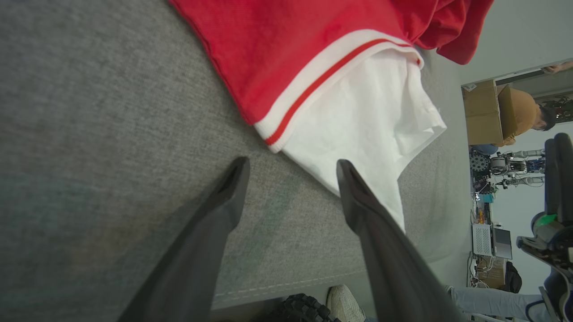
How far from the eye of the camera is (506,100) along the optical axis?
100.0 centimetres

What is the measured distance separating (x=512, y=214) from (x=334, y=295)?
8.243 ft

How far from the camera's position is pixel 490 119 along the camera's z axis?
906 mm

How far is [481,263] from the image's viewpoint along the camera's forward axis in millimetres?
1691

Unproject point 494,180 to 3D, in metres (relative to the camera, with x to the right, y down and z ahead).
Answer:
(1.949, 0.247, 1.965)

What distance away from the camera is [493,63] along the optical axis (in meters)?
0.797

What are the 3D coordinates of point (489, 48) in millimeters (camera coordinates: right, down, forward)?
(725, -374, 738)

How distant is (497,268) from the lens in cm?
167.7

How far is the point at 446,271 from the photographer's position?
125.8 centimetres

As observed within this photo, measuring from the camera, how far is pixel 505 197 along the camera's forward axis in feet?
6.591

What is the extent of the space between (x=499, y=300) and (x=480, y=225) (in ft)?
3.204

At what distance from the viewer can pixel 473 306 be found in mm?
1045

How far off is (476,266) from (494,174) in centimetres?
84.6

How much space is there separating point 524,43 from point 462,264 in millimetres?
1522

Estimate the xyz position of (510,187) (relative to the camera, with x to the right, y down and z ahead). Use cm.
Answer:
(215.0, 31.7, 199.6)

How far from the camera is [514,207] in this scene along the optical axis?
6.433ft
